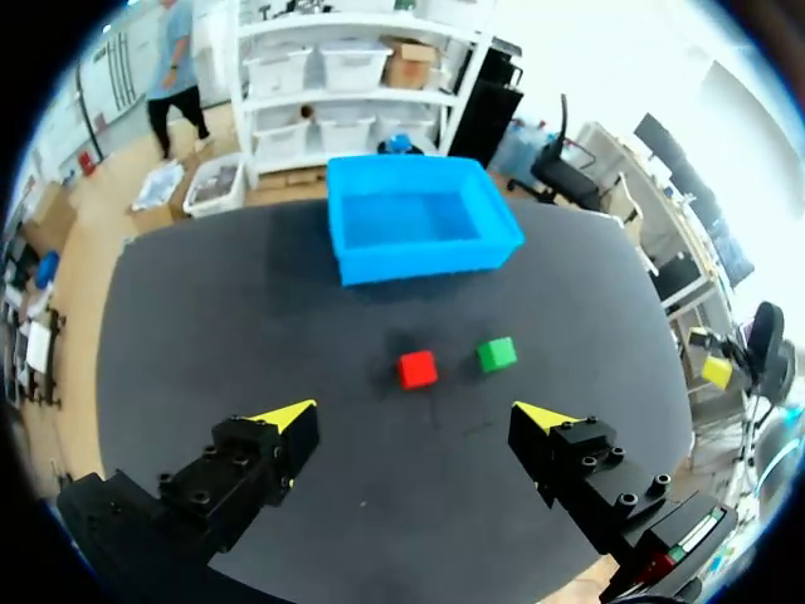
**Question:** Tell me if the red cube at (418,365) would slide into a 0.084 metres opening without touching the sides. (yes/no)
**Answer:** yes

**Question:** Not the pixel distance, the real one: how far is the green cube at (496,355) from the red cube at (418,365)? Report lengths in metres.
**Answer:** about 0.09 metres

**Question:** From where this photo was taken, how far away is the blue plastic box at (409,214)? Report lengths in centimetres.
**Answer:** about 37 centimetres

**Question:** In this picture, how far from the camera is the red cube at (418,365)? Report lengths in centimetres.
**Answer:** about 26 centimetres

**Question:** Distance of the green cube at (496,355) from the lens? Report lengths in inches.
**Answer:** about 11 inches

